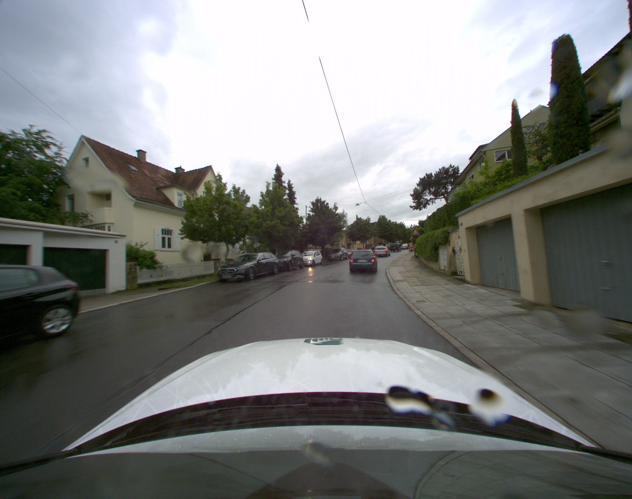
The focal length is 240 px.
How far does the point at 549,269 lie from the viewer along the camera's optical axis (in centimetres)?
523

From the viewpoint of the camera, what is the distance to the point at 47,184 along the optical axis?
15.9m

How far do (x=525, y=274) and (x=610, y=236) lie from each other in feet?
5.81

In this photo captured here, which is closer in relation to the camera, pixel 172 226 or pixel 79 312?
pixel 79 312

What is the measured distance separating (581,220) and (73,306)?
10.2 m

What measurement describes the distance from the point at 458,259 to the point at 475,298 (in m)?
4.13

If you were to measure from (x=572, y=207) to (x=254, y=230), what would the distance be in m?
19.2

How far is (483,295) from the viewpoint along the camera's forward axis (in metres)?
6.52

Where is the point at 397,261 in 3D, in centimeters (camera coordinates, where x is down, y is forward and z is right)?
(116, 2166, 706)

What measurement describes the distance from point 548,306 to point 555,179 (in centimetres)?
266

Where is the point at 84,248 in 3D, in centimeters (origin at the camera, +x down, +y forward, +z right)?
(3, 1090, -1088)

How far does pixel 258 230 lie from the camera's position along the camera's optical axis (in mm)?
20684

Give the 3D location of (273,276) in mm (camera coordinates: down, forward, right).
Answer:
(1688, 14223, -2829)

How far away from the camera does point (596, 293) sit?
4.26 metres

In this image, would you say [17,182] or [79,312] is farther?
[17,182]

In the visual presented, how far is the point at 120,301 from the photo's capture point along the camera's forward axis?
27.7 feet

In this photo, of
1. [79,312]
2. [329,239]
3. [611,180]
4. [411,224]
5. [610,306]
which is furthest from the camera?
[329,239]

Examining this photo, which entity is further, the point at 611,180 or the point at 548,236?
the point at 548,236

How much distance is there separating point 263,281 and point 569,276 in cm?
1057

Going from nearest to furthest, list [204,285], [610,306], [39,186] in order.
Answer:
1. [610,306]
2. [204,285]
3. [39,186]

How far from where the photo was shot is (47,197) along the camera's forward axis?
15.6m

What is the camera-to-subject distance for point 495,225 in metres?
7.14

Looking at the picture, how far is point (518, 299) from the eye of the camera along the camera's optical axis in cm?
578
